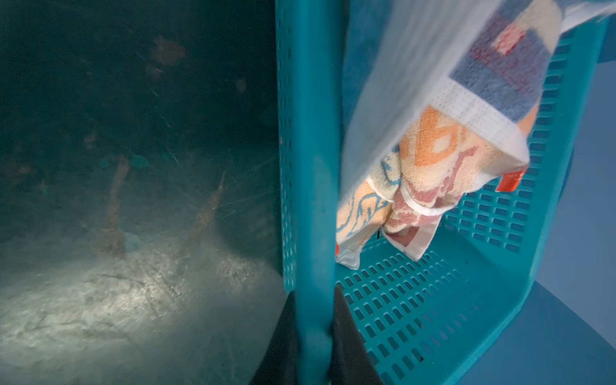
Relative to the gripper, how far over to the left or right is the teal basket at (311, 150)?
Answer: Right: 2 millimetres.
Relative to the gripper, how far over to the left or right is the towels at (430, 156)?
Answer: Right: 73 millimetres.
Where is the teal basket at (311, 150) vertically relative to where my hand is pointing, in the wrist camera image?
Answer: Up: 65 millimetres.
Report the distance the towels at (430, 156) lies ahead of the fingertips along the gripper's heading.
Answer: 57 millimetres.
